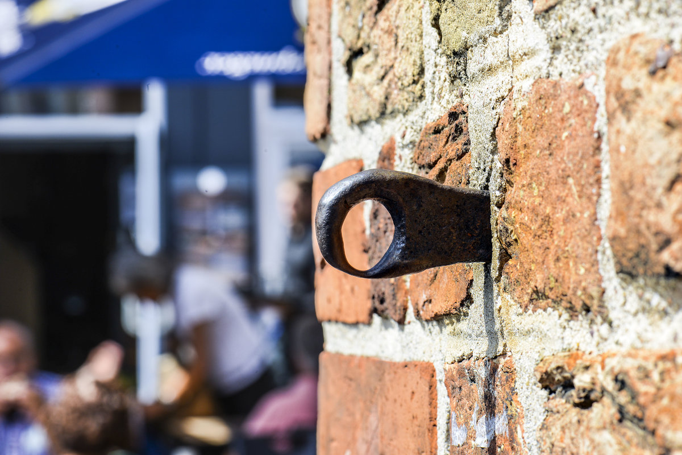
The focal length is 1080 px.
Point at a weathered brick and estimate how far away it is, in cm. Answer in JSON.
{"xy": [552, 198], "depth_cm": 33.8}
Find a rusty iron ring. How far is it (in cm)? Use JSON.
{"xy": [413, 221], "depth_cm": 36.3}
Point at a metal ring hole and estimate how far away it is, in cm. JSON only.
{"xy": [375, 235], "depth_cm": 45.1}
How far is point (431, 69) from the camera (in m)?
0.408
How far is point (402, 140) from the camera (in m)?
0.434
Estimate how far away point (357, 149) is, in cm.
48.2
